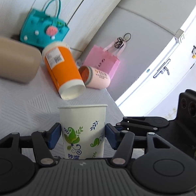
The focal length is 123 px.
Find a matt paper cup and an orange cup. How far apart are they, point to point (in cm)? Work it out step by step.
Matt paper cup: pixel (83, 130), depth: about 12.7 cm
Orange cup: pixel (63, 69), depth: about 25.7 cm
Difference in the image plane: about 10.2 cm
Depth difference = 25.7 - 12.7 = 13.0 cm
Total distance = sqrt(difference in the image plane^2 + depth difference^2) = sqrt(10.2^2 + 13.0^2) = 16.5 cm
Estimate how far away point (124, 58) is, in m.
0.90
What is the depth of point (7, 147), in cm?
7.8
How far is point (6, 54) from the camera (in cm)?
17.1
